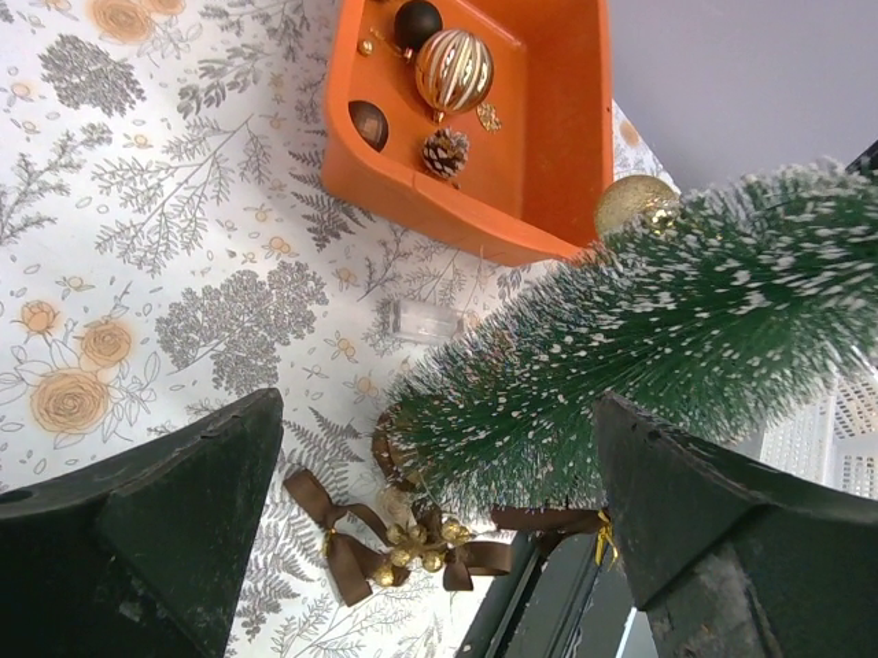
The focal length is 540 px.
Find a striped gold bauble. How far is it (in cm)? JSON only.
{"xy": [453, 65], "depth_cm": 48.7}
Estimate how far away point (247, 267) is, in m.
0.405
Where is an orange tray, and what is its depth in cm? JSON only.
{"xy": [535, 177], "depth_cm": 57.9}
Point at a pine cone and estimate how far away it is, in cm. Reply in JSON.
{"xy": [446, 147], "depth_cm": 48.9}
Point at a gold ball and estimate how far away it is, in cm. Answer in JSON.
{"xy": [431, 561], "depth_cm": 36.7}
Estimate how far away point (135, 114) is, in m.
0.386
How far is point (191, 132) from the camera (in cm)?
40.6
